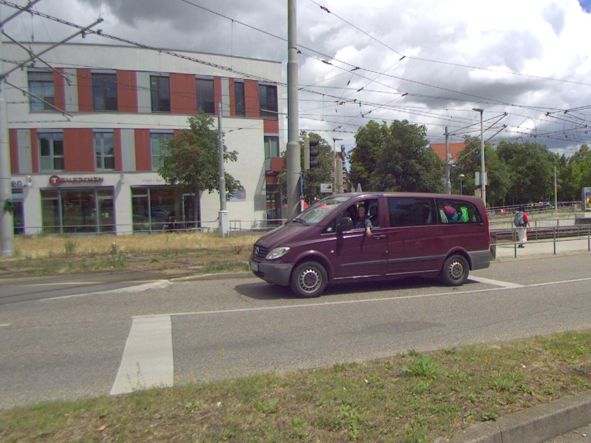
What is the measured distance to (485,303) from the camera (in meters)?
7.66

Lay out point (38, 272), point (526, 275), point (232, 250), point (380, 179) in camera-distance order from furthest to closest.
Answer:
point (380, 179), point (232, 250), point (38, 272), point (526, 275)

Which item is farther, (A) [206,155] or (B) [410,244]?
(A) [206,155]

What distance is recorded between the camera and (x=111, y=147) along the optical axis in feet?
118

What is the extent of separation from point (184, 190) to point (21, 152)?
35.2ft

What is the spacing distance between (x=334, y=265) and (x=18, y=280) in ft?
22.6

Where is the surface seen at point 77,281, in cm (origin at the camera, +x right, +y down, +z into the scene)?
(-439, 116, 1055)

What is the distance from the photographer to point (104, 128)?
1407 inches

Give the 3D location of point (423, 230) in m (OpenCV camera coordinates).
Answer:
(2.52, 0.18, 9.30)

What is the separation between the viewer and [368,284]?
387 inches

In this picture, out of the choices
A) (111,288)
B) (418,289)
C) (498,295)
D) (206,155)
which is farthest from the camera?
(206,155)

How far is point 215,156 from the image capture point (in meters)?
32.7

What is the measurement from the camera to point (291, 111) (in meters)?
12.4

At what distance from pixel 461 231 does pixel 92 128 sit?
105 ft

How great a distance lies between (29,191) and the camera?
116 feet

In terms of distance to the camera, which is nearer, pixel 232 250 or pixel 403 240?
pixel 403 240

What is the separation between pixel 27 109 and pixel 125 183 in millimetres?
7765

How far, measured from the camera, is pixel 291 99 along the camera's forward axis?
12.5m

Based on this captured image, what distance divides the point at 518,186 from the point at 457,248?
42710 millimetres

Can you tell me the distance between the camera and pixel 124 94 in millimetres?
35876

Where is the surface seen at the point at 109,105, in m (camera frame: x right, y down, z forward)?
(-12.94, -7.85, 35.86)

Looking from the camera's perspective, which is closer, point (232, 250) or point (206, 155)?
point (232, 250)

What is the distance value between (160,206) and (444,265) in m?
30.2
